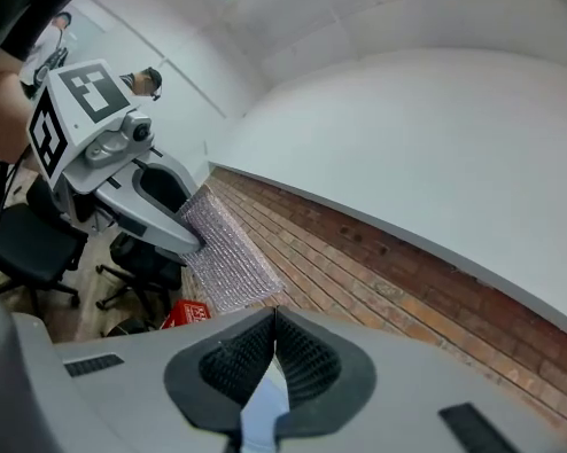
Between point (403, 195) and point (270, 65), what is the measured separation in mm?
2899

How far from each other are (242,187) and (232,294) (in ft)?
4.838

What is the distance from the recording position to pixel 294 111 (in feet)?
4.525

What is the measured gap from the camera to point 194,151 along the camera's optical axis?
2315 millimetres

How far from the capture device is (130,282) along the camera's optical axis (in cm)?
100.0

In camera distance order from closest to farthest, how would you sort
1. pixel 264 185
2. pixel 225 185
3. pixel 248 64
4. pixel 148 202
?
pixel 148 202 < pixel 264 185 < pixel 225 185 < pixel 248 64

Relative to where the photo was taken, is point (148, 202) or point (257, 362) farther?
point (148, 202)

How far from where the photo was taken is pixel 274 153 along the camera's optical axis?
3.848ft

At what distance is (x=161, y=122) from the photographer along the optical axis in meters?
1.865

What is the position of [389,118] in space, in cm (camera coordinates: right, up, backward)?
(52.3, 51.7, -68.3)

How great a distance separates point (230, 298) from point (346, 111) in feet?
3.894

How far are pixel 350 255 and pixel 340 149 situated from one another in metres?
0.507

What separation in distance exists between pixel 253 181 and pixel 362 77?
1265 mm

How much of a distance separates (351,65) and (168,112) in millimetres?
2400

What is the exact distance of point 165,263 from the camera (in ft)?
3.202

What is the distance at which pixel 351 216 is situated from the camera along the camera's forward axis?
68.0 centimetres

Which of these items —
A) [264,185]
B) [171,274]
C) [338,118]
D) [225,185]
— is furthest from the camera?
[225,185]

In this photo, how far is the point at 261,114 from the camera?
1987mm

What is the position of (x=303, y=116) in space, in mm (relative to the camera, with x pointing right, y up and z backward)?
(166, 874, -1223)

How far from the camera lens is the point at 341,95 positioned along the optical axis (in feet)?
3.473

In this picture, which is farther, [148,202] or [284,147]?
[284,147]

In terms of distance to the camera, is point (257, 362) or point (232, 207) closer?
point (257, 362)

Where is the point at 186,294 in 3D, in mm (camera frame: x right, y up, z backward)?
(-762, -546, -1218)
